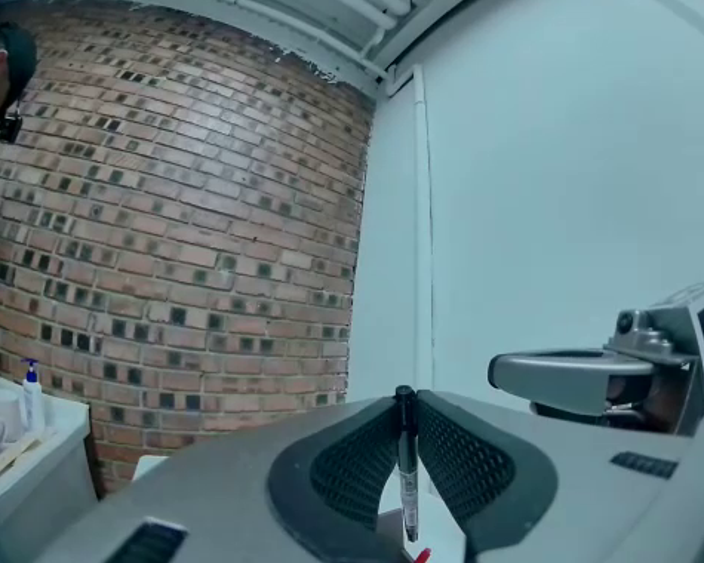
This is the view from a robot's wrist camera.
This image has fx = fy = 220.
Question: Is pixel (598, 411) or is pixel (306, 288) the farther one from the camera?
Answer: pixel (306, 288)

Question: Kindly provide the distance between pixel (257, 174) and pixel (598, 411). Give it in millimeters. Number only.
Answer: 999

Question: Compute the depth of pixel (280, 294) in camera coordinates. Give it in millimeters. Number only.
Answer: 774

